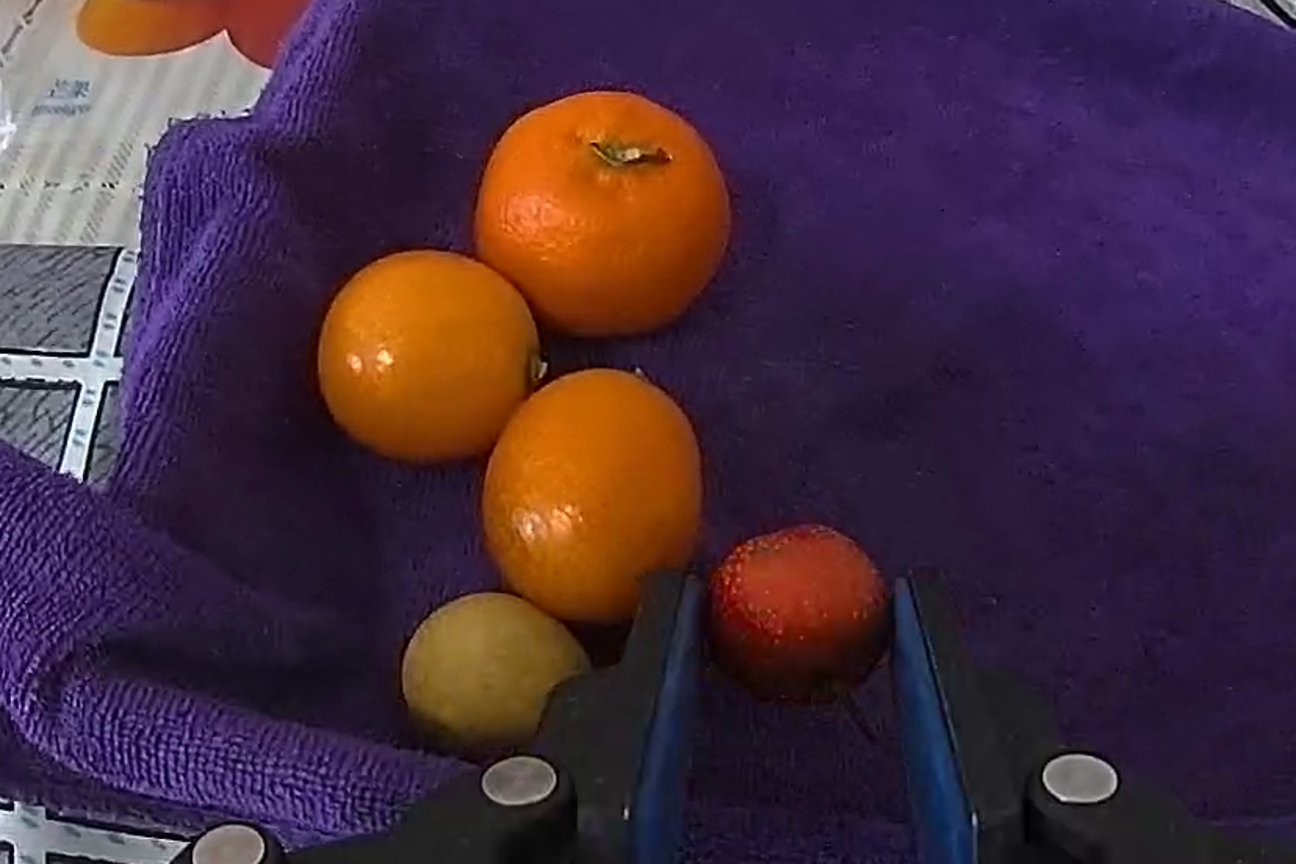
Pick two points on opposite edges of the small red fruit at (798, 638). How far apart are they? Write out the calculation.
True span ≈ 2.1 cm
Endpoints: (798, 528), (798, 700)
Span in the image = 700 − 528 = 172 px
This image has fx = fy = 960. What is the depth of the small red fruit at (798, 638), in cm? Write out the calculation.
Depth = focal length × true span / span in the image = 960 × 2.1 / 172 = 11.7 cm
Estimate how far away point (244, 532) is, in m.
0.111
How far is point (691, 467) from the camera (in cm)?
13.3
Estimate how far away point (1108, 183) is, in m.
0.222
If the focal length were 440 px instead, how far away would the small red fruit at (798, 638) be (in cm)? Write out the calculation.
Depth = focal length × true span / span in the image = 440 × 2.1 / 172 = 5.4 cm
